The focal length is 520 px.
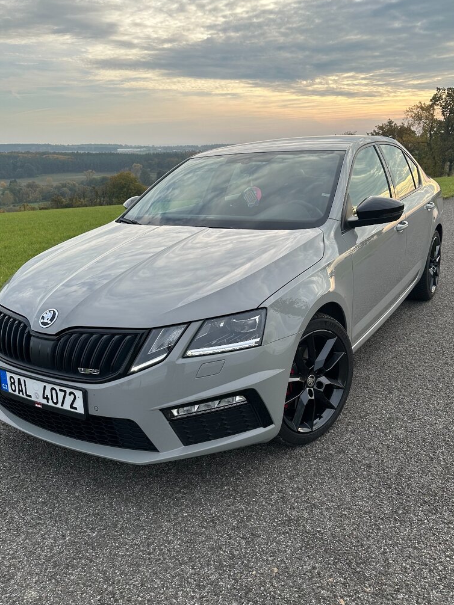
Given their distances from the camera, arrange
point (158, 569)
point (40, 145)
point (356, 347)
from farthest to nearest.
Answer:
point (40, 145) > point (356, 347) > point (158, 569)

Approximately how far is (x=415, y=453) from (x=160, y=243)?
1822mm

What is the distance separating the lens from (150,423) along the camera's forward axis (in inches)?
88.7

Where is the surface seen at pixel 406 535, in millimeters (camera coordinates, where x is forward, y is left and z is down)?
(2143, -740, 961)

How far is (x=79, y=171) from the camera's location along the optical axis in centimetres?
6053

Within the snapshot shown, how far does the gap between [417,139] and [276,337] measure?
67386 millimetres

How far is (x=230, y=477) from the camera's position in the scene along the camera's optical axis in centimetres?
258

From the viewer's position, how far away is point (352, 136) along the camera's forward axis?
13.3 feet

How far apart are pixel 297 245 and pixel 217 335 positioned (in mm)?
792

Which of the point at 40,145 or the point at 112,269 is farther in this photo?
the point at 40,145

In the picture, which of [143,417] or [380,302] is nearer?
[143,417]

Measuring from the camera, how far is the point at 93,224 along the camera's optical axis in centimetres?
2214

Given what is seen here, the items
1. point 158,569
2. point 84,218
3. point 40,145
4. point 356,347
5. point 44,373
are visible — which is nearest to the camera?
point 158,569

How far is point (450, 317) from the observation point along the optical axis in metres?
4.86

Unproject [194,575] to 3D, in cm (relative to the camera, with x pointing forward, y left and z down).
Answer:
(198, 12, 105)

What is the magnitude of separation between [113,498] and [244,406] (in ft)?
2.56

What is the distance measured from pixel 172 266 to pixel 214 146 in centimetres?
240

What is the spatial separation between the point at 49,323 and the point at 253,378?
98 cm

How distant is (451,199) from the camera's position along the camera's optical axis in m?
16.3

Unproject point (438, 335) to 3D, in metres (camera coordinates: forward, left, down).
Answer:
(4.42, -1.78, 0.28)

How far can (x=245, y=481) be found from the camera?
8.37ft

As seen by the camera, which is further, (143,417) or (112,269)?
(112,269)

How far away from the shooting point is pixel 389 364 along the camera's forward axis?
3.90 metres
